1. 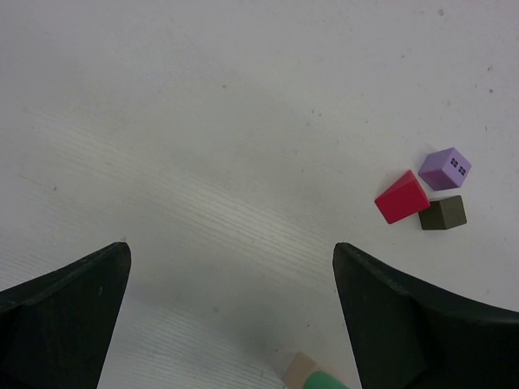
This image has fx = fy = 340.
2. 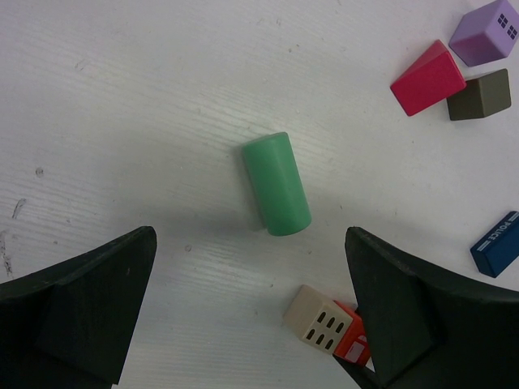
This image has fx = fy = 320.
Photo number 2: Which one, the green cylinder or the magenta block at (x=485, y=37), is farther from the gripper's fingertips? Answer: The magenta block.
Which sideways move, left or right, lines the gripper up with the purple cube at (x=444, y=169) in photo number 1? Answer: Right.
